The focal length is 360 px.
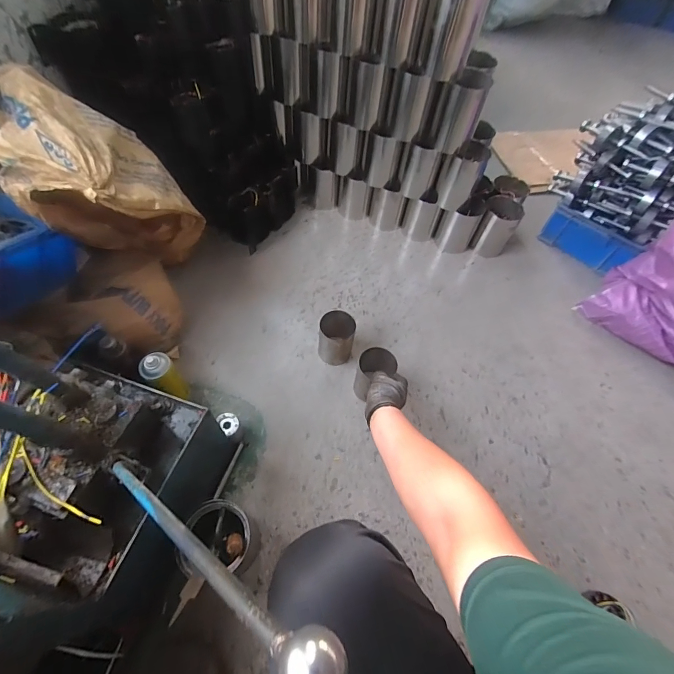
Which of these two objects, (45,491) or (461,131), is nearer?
(45,491)

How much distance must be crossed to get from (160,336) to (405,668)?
2.704 feet

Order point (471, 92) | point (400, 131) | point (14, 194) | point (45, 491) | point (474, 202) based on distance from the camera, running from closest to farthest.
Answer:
point (45, 491), point (14, 194), point (471, 92), point (400, 131), point (474, 202)

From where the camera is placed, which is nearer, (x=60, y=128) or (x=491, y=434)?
(x=60, y=128)

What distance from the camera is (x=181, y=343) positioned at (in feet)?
3.109

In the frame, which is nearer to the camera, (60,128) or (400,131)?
(60,128)

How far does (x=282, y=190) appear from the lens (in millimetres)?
1182

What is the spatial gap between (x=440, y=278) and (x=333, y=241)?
15.45 inches

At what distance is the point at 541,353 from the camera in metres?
1.024

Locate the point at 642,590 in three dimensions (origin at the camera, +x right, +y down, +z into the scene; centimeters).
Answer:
(62.1, 51.5, 73.2)

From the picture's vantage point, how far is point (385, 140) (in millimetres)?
1041

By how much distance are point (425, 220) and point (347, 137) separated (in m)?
0.352

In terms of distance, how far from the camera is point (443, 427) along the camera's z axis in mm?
897

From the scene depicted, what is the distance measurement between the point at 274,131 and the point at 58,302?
31.23 inches

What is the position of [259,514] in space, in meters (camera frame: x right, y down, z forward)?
(-0.166, 0.377, 0.765)

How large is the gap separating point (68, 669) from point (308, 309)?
2.776 ft

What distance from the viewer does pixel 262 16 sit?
0.922m

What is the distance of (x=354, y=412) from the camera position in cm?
88.8

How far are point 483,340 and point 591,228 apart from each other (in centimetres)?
53.3

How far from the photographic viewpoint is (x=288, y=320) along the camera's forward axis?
3.374 feet

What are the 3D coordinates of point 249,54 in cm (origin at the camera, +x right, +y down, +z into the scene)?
(-23.8, -77.3, 98.5)

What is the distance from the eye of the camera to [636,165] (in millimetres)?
1007

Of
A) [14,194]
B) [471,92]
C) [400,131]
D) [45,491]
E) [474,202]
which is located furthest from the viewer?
[474,202]
